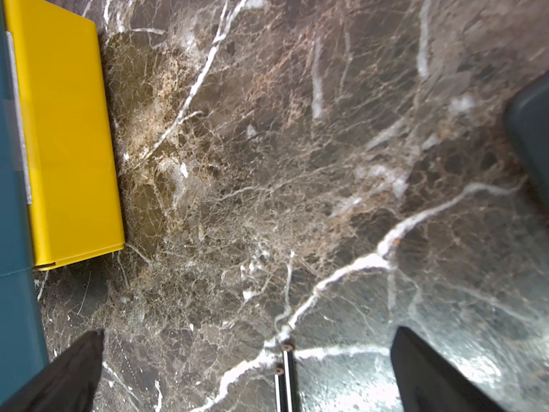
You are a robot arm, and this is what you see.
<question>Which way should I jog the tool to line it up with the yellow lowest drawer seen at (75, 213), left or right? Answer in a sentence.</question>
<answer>To line up with the yellow lowest drawer seen at (75, 213), the gripper must shift left.</answer>
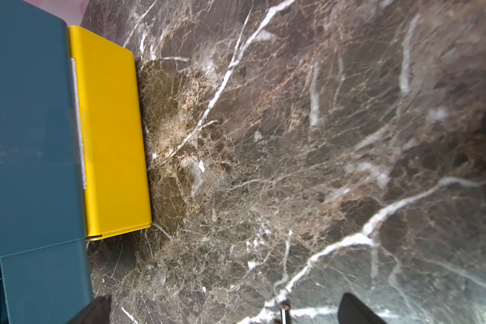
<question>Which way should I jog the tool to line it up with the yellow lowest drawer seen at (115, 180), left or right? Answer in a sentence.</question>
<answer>To line up with the yellow lowest drawer seen at (115, 180), the gripper must shift left.</answer>
